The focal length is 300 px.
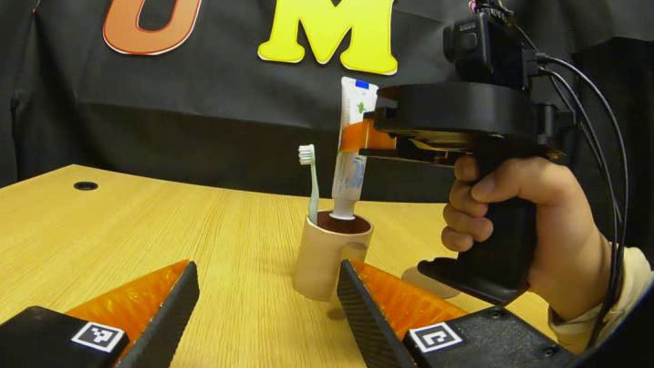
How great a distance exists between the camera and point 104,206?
0.379 m

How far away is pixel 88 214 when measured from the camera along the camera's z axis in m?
0.337

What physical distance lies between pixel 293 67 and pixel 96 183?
0.527 metres

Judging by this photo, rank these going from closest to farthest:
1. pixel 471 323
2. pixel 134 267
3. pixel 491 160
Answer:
1. pixel 471 323
2. pixel 491 160
3. pixel 134 267

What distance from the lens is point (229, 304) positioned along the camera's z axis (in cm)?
25.3

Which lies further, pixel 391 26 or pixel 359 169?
pixel 391 26

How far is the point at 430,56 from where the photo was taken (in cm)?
66.3

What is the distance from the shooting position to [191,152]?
1.994 feet

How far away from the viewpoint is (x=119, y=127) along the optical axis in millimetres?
548

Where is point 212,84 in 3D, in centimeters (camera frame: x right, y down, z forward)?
(-24.8, -24.8, 57.2)

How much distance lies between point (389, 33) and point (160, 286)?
29.45 inches

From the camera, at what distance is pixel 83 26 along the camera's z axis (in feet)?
1.413

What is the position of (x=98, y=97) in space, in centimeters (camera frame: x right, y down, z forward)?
(-53.5, -22.1, 50.2)

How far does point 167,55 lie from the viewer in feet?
1.737

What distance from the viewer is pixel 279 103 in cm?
61.6

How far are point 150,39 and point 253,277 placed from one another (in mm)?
627

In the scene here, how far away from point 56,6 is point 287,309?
0.937m

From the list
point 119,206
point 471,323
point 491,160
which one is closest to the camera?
point 471,323

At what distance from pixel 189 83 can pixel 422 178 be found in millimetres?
645

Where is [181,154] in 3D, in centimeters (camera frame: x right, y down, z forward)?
(-33.1, -7.1, 60.6)

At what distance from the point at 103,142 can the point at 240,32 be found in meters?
0.456

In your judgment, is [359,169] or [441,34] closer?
[359,169]

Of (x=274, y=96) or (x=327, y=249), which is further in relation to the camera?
(x=274, y=96)
